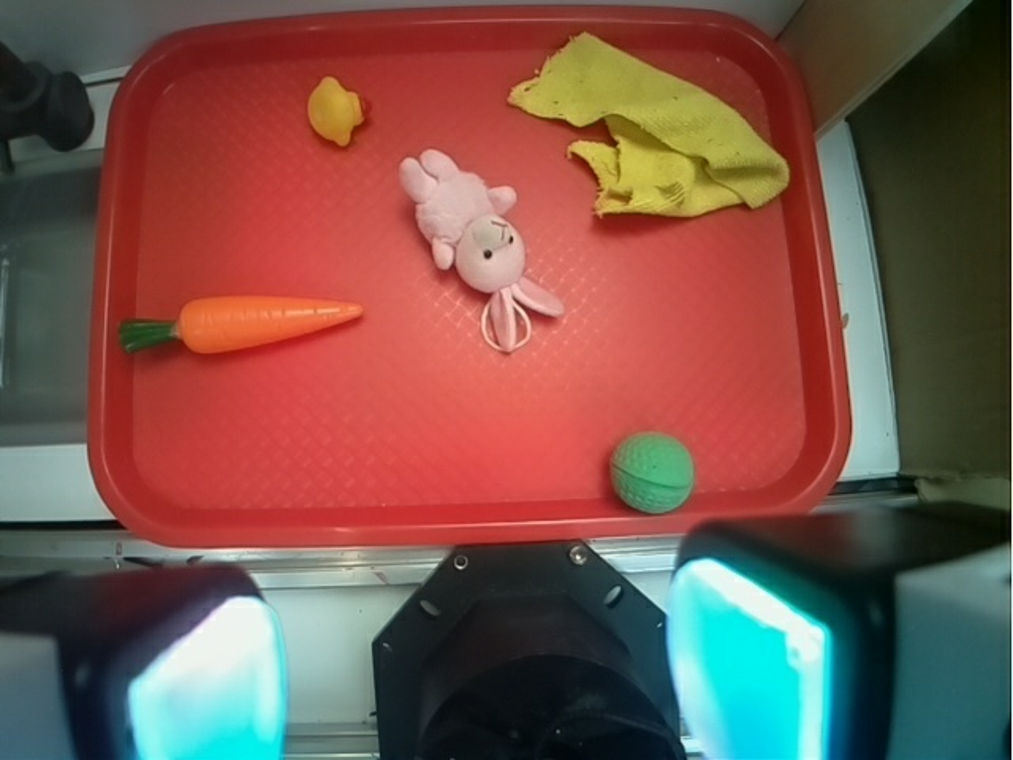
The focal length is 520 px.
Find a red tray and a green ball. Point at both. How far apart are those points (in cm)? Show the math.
Red tray: pixel (475, 477), depth ≈ 27.9 cm
Green ball: pixel (651, 474), depth ≈ 25.7 cm
Gap in the image plane ≈ 8.7 cm
Depth gap = 27.9 − 25.7 = 2.2 cm
Distance = √(gap in the image plane² + depth gap²) = √(8.7² + 2.2²) = 9.0 cm
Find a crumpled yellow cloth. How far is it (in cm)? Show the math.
Position in the image: (667, 135)
Opposite edges: (559, 49), (712, 209)
Apparent size = √((712 − 559)² + (209 − 49)²) = 221 px
Real size ≈ 12.6 cm
Depth = focal length × real size / apparent size = 520 × 12.6 / 221 = 29.6 cm
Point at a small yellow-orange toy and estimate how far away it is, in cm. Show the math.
Position in the image: (337, 111)
Opposite edges: (310, 95), (355, 127)
Apparent size = √((355 − 310)² + (127 − 95)²) = 55 px
Real size ≈ 3.0 cm
Depth = focal length × real size / apparent size = 520 × 3.0 / 55 = 28.4 cm
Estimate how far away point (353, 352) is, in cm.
28.3
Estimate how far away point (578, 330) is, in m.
0.285
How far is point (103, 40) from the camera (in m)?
0.286
